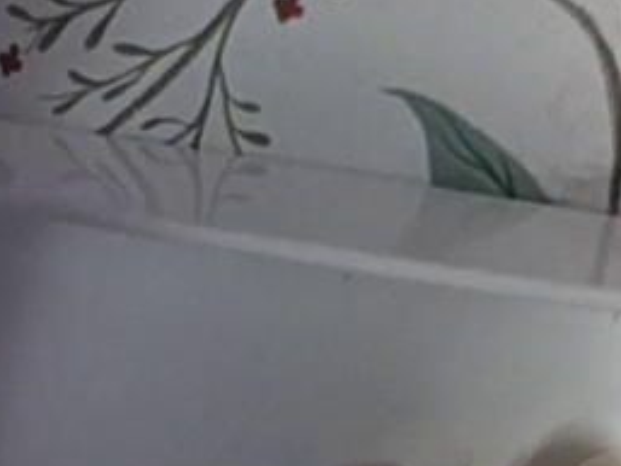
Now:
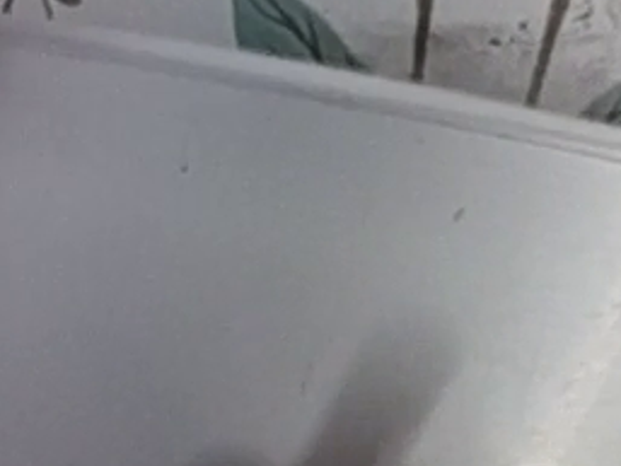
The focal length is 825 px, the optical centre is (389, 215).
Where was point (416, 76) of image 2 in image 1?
[611, 217]
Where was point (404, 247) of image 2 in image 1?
[593, 381]
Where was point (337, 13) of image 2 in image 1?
[533, 156]
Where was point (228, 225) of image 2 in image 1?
[425, 361]
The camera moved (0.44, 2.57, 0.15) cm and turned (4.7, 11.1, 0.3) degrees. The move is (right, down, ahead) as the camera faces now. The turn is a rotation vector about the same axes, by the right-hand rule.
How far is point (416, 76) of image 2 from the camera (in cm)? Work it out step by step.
Match in image 1: (611, 217)
Lens distortion: small
With the camera's turn undone = (611, 217) rotated by (-4.7, -11.1, -0.3) degrees = (447, 283)
Shift in y = 283 − 76 = 207 px
Pixels from centre = 283 − 215 = 68 px
Depth = (focal length × move down − pixels from centre × move ahead) ÷ shift = (825 × 2.57 − 68 × 0.15) ÷ 207 = (2120.25 − 10.2) ÷ 207 = 2110.05 ÷ 207 = 10.2 cm
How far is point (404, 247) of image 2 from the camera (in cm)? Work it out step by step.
Match in image 1: (593, 381)
Lens distortion: too large to triangulate
Depth by eye ≈ 10.2 cm
